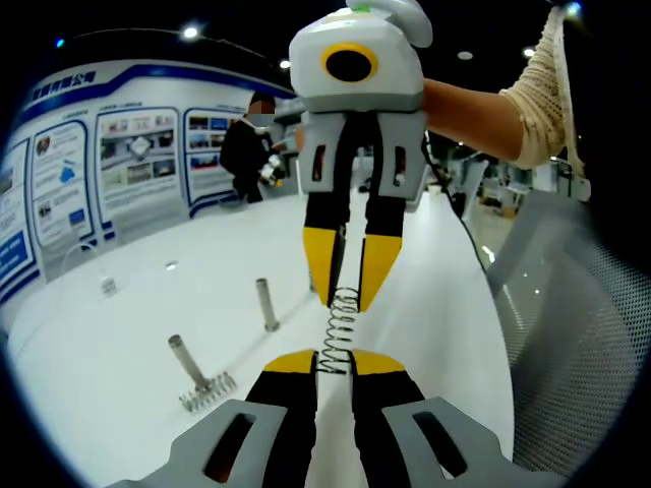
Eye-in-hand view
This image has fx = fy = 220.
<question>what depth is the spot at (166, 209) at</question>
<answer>87.1 centimetres.</answer>
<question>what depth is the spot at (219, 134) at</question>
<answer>199.7 centimetres.</answer>
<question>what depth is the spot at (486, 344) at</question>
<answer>15.9 centimetres.</answer>
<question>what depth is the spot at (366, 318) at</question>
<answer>22.6 centimetres.</answer>
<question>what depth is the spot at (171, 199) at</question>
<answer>89.4 centimetres.</answer>
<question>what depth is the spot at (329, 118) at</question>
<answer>12.4 centimetres.</answer>
